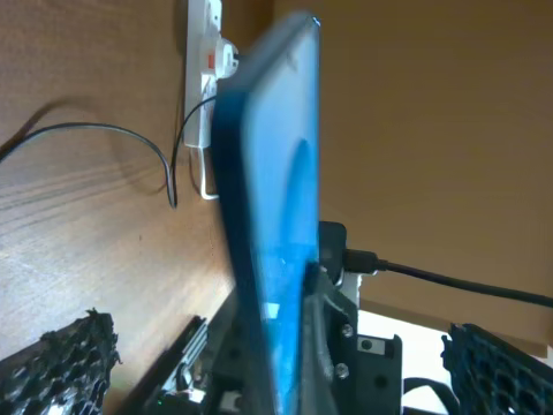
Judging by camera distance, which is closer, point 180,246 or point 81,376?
point 81,376

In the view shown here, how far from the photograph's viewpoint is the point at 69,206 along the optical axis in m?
0.354

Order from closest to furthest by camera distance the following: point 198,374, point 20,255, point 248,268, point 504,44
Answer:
point 248,268, point 20,255, point 198,374, point 504,44

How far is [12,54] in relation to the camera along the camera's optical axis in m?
0.273

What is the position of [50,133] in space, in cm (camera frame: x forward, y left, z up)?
(31.6, 18.9, 6.2)

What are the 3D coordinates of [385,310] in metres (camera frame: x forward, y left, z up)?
(0.950, -0.280, -0.265)

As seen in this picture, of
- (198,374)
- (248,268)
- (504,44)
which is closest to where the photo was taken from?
(248,268)

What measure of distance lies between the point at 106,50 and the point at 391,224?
690mm

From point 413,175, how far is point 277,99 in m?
0.805

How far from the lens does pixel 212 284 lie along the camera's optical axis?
779 mm

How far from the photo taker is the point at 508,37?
70.5 cm

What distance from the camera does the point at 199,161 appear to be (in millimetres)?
607

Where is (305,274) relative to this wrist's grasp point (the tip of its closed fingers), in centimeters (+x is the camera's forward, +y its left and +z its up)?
(5.2, -1.0, 0.7)

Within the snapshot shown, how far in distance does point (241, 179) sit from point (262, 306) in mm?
34

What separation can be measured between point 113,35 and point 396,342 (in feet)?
1.213

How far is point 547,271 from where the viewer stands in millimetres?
796

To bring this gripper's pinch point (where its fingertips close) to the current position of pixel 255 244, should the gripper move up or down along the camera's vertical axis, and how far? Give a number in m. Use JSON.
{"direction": "up", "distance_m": 0.026}

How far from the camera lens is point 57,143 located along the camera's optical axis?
0.326 metres

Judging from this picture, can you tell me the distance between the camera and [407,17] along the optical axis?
747mm

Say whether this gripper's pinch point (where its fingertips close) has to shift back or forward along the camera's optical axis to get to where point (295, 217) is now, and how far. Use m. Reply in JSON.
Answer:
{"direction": "forward", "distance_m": 0.020}

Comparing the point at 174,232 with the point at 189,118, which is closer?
the point at 189,118

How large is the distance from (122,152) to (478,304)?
0.854 m

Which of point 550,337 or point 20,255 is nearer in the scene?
point 20,255

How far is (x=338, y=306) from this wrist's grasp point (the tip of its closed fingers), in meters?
0.093

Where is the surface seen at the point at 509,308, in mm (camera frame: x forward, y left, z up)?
(854, -547, -236)

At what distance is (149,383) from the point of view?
56.7cm

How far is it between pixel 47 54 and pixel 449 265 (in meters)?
0.846
